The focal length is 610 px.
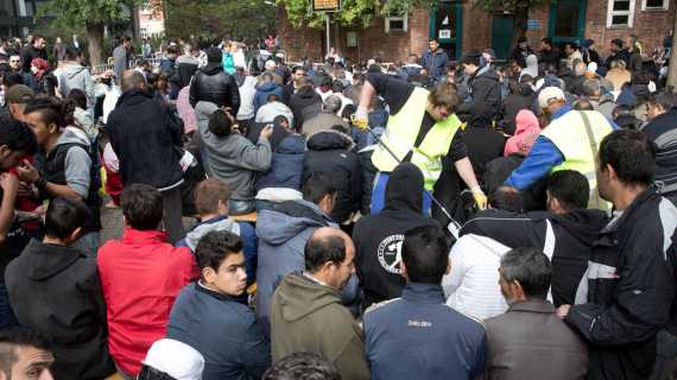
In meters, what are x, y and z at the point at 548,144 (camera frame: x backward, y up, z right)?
(-4.32, 0.32, 1.46)

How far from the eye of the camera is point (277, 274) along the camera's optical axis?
360cm

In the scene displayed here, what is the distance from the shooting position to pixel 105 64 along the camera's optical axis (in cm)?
2122

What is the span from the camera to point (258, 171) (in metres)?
5.97

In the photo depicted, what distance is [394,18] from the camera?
24.8m

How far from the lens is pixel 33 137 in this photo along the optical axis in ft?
13.2

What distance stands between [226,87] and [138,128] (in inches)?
99.2

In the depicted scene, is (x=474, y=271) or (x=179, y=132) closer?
(x=474, y=271)

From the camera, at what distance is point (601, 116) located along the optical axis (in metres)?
4.36

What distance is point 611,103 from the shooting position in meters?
8.25

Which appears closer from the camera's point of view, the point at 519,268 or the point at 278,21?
the point at 519,268

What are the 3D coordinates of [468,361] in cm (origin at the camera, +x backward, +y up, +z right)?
(-260, -73, 55)

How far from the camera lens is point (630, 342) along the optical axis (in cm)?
284

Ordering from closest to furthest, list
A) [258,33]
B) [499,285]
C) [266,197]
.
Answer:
[499,285] < [266,197] < [258,33]

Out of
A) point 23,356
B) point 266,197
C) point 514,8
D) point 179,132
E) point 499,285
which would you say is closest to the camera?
point 23,356

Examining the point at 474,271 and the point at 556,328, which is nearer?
the point at 556,328

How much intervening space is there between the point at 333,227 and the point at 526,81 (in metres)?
7.26

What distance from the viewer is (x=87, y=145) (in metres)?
4.80

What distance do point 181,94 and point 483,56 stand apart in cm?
569

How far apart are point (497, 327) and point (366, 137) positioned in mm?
4382

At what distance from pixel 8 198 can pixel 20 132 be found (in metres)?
0.42

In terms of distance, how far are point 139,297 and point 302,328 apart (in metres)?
1.11

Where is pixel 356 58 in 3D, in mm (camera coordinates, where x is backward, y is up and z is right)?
(-25891, 5542, 768)
